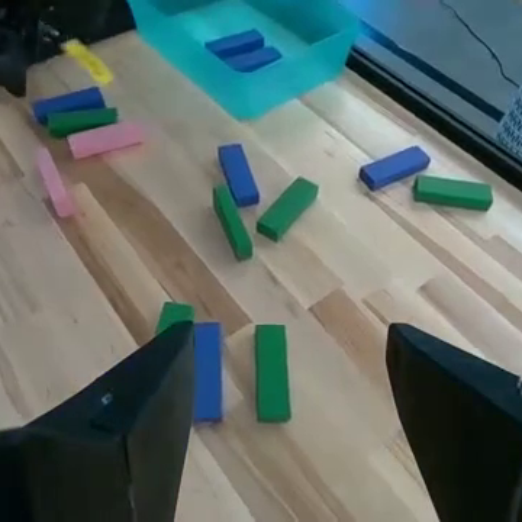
1. If the photo were rotated 90 degrees counterclockwise, would the green block at <296, 200> appear below or above the blue block at <408, 161>?
Below.
2. If a reach ended at the green block at <296, 200> instead of the blue block at <408, 161>, which way must the arm go to fix it, right or left?
Right.
